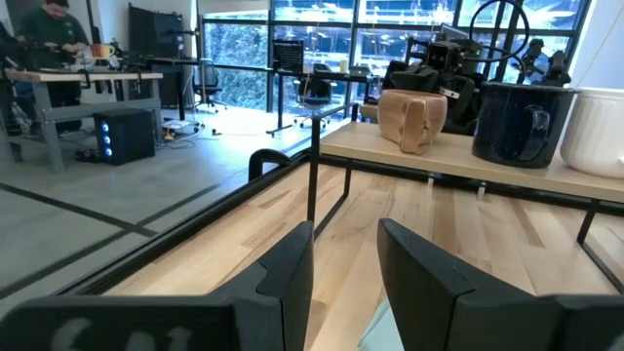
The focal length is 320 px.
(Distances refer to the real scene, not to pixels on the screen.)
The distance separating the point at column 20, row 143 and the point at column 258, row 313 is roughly 3.8m.
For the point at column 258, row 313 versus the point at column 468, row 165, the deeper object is the point at column 468, row 165.
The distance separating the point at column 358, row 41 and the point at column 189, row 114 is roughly 2.5m.
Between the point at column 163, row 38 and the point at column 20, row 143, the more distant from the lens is the point at column 163, row 38.
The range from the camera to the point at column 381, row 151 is 0.4m.
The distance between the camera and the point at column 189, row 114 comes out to 4.4m.
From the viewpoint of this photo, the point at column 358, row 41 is 4.0m away.
